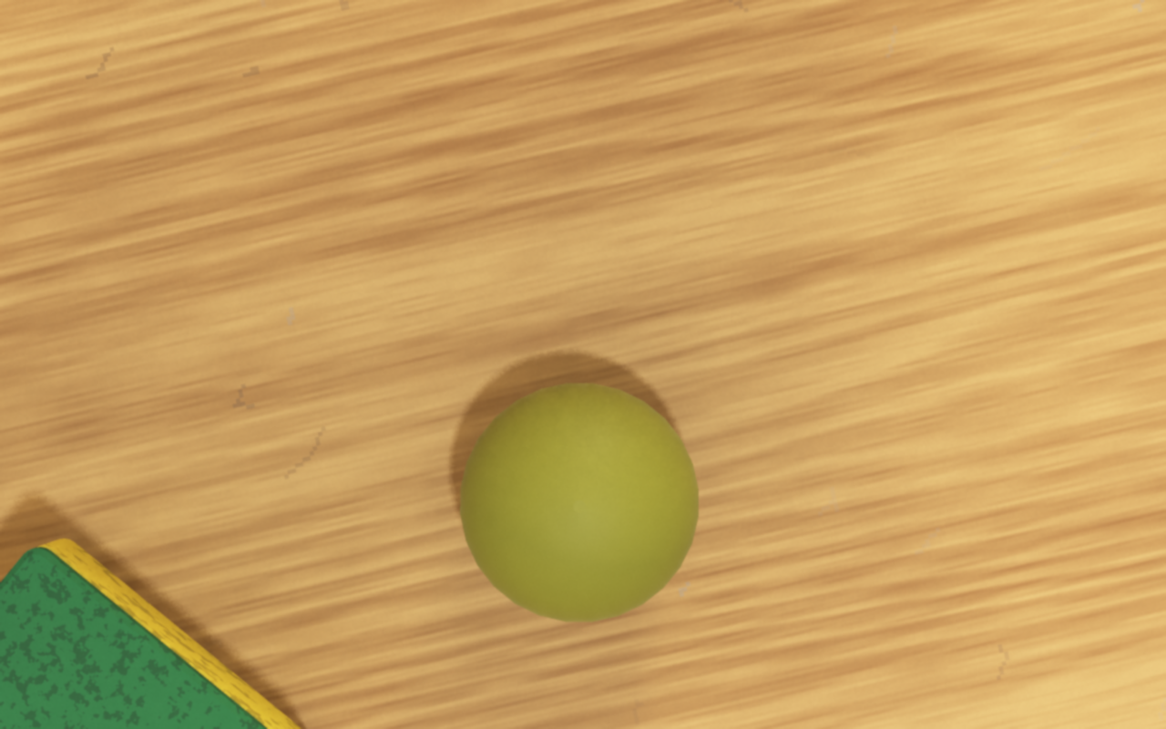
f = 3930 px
Q1. please estimate depth for the spot at x=579, y=158
A1. 26.5 inches.

Q2. Estimate the true distance between the spot at x=832, y=102 and the ball near x=579, y=502.
A2. 3.5 inches.

Q3. If you stretched a string from the spot at x=127, y=257 straight to the spot at x=622, y=407, how long would it be?
A3. 3.7 inches.

